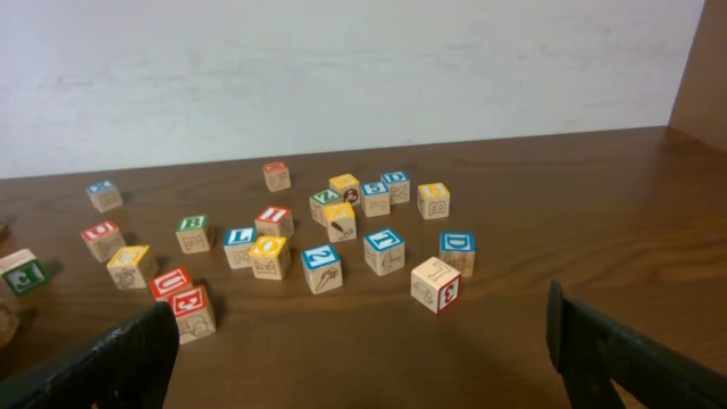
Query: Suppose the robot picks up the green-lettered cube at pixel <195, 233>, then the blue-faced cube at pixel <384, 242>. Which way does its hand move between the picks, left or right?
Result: Right.
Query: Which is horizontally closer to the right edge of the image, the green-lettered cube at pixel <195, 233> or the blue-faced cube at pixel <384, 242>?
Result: The blue-faced cube.
